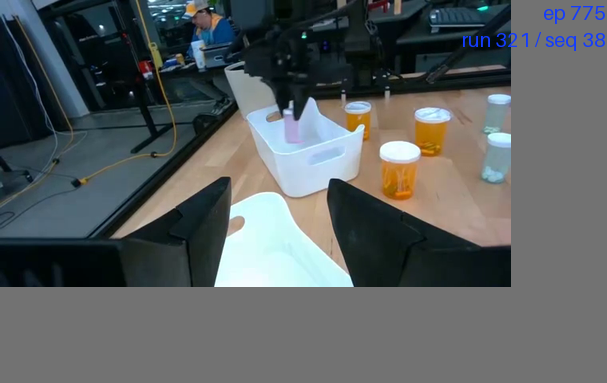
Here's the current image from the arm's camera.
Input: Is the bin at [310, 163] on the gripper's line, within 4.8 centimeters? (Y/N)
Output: N
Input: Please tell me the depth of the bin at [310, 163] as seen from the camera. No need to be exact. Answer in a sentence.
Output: It's about 35 centimeters away.
